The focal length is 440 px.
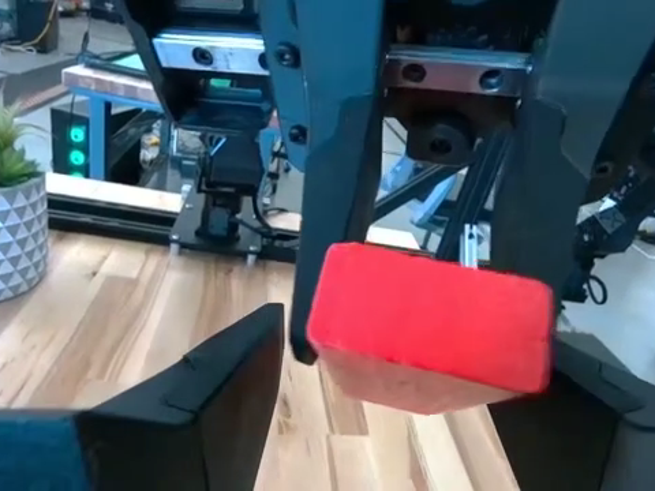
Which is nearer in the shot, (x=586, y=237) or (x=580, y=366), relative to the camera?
(x=580, y=366)

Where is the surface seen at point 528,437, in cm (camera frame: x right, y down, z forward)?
(3.7, 3.6, 7.9)

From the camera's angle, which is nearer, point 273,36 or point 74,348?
point 273,36

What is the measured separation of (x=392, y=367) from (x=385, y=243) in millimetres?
726

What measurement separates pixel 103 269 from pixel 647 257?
15.358 ft

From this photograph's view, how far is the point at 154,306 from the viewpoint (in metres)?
0.524

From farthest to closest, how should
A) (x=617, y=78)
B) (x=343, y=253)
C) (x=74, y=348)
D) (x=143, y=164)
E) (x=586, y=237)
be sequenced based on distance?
(x=143, y=164) → (x=586, y=237) → (x=74, y=348) → (x=617, y=78) → (x=343, y=253)

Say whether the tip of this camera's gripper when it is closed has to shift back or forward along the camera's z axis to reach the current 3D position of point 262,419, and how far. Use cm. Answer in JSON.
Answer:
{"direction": "back", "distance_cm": 2.2}

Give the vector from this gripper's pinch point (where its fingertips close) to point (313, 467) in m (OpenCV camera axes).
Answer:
(-0.027, 0.172, 0.271)

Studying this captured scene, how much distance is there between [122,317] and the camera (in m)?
0.496

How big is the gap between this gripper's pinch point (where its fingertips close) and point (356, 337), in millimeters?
53

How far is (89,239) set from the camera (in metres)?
0.617

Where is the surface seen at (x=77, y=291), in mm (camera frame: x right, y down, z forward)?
(-288, 53, 517)

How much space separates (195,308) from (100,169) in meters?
1.399

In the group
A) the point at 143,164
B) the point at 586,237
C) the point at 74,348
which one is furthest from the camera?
the point at 143,164

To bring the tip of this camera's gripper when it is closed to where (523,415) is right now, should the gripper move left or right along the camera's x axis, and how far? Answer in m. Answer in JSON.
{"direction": "right", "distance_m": 0.023}

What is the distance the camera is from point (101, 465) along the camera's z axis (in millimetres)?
36

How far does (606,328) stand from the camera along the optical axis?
2.630m

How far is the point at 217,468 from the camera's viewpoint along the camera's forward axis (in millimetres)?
62

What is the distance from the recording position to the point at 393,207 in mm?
649

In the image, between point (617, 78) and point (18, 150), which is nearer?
point (617, 78)

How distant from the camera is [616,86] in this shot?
85 millimetres

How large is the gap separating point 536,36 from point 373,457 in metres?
0.383

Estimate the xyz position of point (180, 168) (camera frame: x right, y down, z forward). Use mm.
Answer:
(-926, -488, 2840)

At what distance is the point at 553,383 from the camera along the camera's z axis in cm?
7.2

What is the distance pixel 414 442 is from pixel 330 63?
1.346ft

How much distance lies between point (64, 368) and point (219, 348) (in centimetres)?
41.8
